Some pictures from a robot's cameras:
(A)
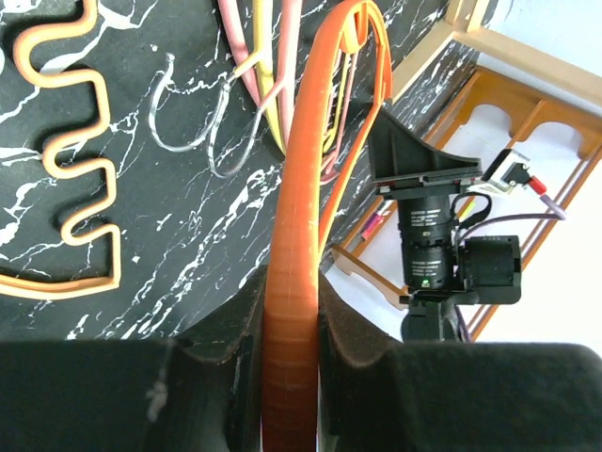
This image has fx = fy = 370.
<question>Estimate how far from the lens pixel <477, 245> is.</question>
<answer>About 38.5 cm</answer>
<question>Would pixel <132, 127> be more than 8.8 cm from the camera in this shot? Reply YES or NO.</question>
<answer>YES</answer>
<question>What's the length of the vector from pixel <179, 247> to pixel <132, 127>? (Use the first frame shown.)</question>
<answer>About 12.8 cm</answer>
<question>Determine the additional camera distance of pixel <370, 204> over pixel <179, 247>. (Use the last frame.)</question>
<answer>About 44.5 cm</answer>
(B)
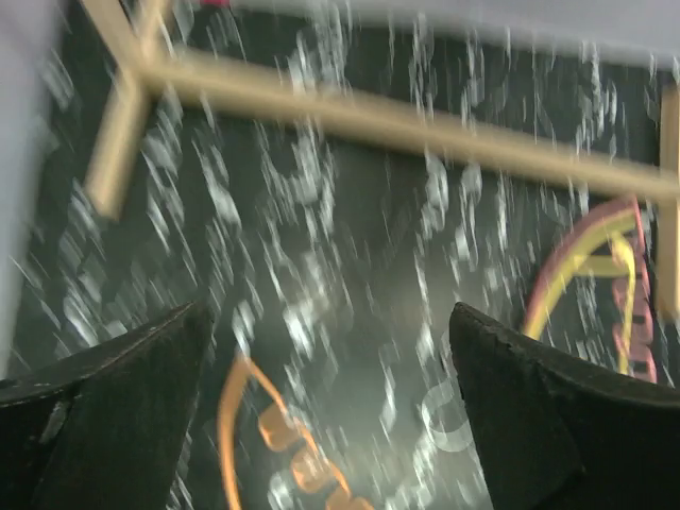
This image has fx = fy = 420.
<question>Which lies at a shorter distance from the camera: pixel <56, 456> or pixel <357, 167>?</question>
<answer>Pixel <56, 456></answer>
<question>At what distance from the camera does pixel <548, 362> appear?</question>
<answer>About 8.8 cm</answer>
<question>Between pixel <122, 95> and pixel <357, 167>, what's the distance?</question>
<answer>About 23.6 cm</answer>
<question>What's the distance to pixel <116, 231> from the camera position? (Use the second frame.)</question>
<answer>About 38.9 cm</answer>
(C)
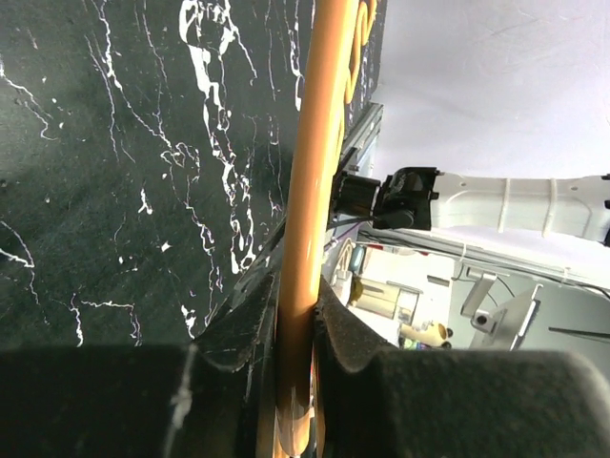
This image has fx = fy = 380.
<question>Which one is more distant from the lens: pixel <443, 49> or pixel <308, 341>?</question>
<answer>Pixel <443, 49></answer>
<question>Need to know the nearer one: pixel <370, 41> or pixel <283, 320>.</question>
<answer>Pixel <283, 320></answer>
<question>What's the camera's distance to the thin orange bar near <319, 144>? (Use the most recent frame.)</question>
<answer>About 9.4 cm</answer>
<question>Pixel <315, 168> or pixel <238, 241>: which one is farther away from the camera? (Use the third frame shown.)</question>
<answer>Pixel <238, 241></answer>
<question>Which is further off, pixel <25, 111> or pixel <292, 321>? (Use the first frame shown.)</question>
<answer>Pixel <25, 111></answer>
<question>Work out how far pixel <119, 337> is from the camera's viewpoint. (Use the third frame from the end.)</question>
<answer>About 32.1 cm</answer>
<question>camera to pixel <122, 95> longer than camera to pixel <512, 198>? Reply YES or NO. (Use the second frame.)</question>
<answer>NO</answer>
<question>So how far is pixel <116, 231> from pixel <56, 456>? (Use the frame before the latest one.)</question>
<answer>About 36.1 cm</answer>
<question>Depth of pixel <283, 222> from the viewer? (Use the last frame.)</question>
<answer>About 40.2 cm</answer>
